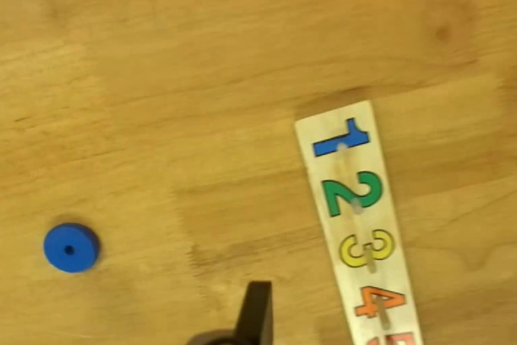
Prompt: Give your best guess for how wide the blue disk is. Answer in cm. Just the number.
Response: 4.1

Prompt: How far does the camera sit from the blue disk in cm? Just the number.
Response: 37.7

